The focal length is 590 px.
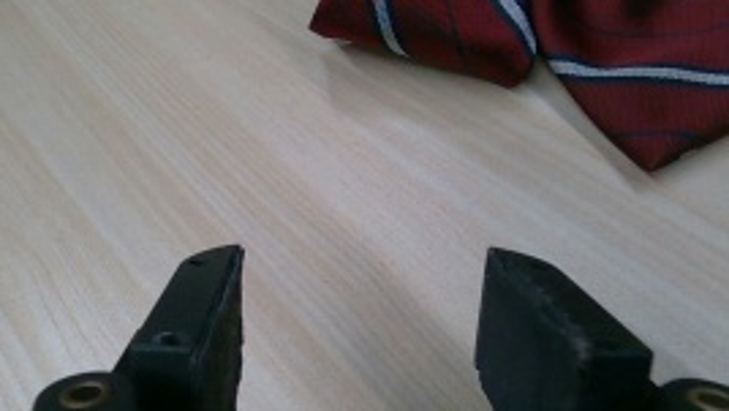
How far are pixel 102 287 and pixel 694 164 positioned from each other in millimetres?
172

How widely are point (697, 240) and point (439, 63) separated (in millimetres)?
84

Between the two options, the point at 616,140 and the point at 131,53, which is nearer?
the point at 616,140

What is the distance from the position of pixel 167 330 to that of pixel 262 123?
0.130 meters

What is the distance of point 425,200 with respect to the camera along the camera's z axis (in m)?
0.173

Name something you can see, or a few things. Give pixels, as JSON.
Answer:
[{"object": "red striped bow tie", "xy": [556, 4]}]

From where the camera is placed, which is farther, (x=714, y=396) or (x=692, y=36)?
(x=692, y=36)

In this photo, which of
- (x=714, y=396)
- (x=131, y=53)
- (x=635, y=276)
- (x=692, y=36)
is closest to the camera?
(x=714, y=396)

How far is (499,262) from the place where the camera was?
0.096 m

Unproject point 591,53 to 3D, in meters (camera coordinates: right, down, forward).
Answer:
(0.063, -0.042, 0.176)

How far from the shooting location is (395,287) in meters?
0.163

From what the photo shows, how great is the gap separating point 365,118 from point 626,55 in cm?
7.5

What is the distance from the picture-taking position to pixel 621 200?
6.49 inches

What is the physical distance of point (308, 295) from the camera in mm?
165

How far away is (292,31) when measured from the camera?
20.8cm

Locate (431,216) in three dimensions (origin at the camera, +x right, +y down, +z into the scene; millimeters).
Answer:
(18, 3, 171)

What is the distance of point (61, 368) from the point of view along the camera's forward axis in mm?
165

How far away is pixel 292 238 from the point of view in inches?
6.84
